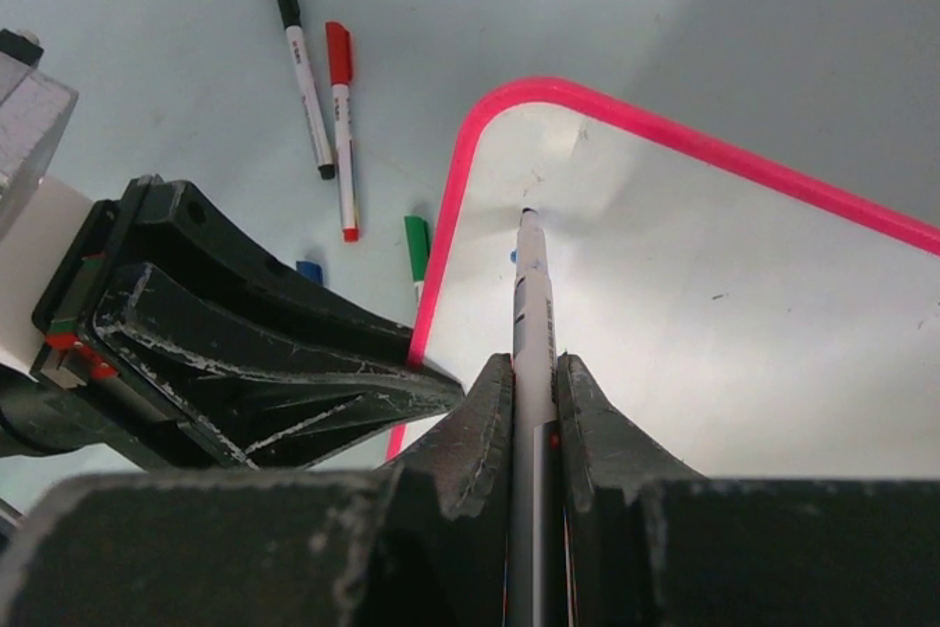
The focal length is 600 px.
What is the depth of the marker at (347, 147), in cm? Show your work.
Real span ≈ 14.1 cm
Opposite edges: (337, 22), (355, 241)
Apparent span = √((355 − 337)² + (241 − 22)²) = 220 px
Depth = focal length × real span ÷ apparent span = 600 × 14.1 ÷ 220 = 38.5 cm
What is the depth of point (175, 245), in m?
0.185
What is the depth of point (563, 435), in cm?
10.6
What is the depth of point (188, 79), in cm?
38.0
